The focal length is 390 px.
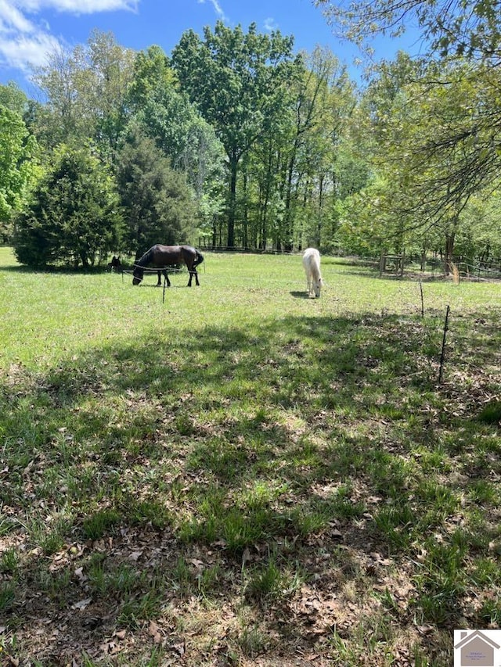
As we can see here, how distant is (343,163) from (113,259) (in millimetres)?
26035

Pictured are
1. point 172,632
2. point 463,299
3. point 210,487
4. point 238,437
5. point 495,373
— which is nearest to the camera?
point 172,632

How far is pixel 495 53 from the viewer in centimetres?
501

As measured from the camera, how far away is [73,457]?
384cm

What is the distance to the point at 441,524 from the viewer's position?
9.80ft

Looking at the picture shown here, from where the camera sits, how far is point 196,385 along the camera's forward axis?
217 inches

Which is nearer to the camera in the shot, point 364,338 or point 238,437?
point 238,437

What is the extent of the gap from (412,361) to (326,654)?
16.7 ft

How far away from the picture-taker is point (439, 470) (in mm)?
3678

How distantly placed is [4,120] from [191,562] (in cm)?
3752

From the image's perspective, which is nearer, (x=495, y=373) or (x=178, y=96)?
(x=495, y=373)

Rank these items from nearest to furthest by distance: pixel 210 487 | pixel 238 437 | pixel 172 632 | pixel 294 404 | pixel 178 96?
pixel 172 632, pixel 210 487, pixel 238 437, pixel 294 404, pixel 178 96

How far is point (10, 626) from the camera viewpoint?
87.0 inches

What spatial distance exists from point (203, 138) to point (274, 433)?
33150 mm

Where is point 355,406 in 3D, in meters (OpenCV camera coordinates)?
(1.34, 0.93, 5.00)

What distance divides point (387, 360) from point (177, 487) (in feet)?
14.5

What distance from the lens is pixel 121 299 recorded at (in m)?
11.7

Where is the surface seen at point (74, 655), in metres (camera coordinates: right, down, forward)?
(-0.92, 1.69, 2.05)

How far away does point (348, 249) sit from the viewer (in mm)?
30703

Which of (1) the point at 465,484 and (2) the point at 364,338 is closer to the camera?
(1) the point at 465,484

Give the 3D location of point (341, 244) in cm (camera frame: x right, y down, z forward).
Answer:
(718, -703, 3095)

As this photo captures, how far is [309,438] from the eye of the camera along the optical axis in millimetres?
4254

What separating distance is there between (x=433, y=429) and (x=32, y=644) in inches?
158
